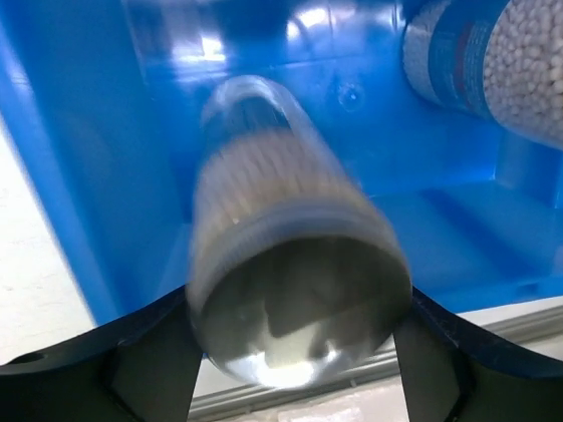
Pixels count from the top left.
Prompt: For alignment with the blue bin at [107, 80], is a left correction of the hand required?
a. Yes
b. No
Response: a

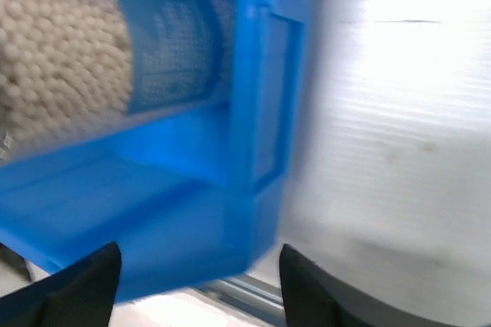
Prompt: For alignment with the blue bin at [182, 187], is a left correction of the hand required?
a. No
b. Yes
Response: b

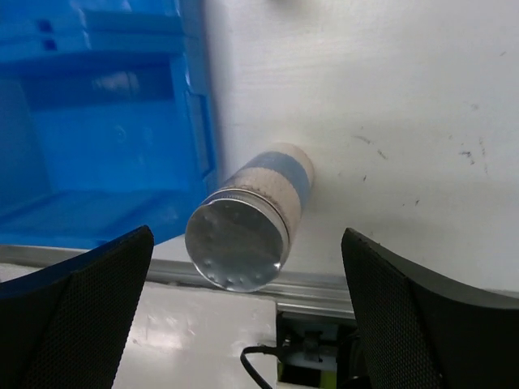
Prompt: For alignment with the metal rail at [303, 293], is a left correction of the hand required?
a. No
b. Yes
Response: a

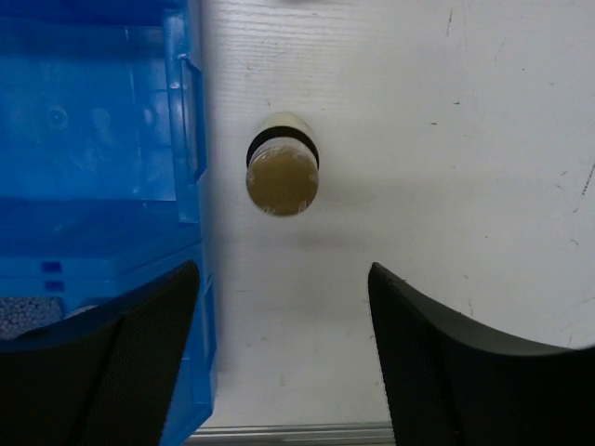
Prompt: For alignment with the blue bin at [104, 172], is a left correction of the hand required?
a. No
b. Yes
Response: b

